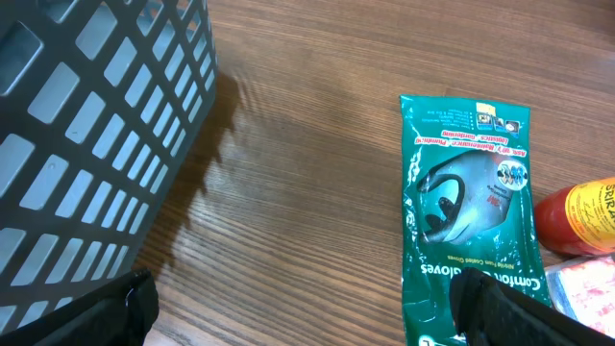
Query: In a horizontally flipped copy of this photo, which side would the red bottle at (575, 212) be on compared with the teal packet at (468, 212), left or right?
Result: Left.
Query: To slide the teal packet at (468, 212) toward the red bottle at (575, 212), which way do I push it, left or right, from the camera's view?
Result: Right.
